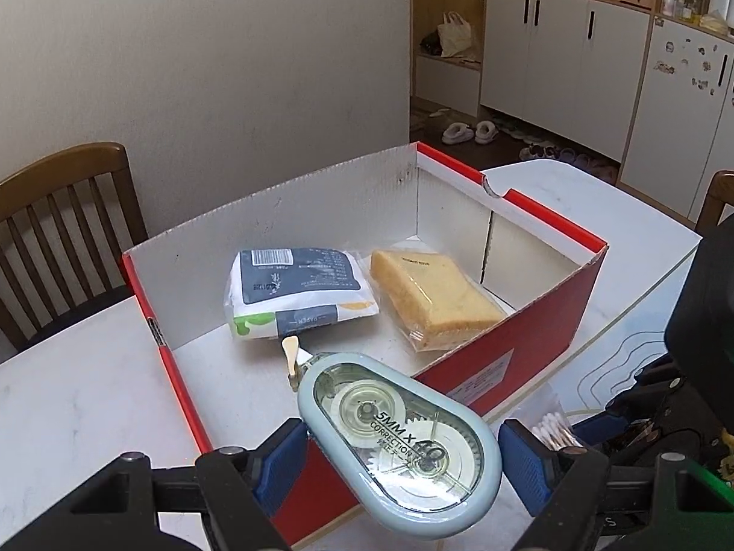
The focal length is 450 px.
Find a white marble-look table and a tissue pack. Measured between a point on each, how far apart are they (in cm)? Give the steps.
White marble-look table: at (46, 411), depth: about 30.0 cm
Tissue pack: at (299, 292), depth: about 32.7 cm
Difference in the image plane: about 25.8 cm
Depth difference = 32.7 - 30.0 = 2.7 cm
Total distance = sqrt(difference in the image plane^2 + depth difference^2) = sqrt(25.8^2 + 2.7^2) = 25.9 cm
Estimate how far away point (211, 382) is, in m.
0.333
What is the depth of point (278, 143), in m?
1.092
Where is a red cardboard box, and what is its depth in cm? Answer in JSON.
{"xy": [528, 333], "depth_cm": 26.8}
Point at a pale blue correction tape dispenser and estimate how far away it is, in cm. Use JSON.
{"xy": [399, 449], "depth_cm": 14.2}
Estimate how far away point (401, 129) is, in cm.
132.5
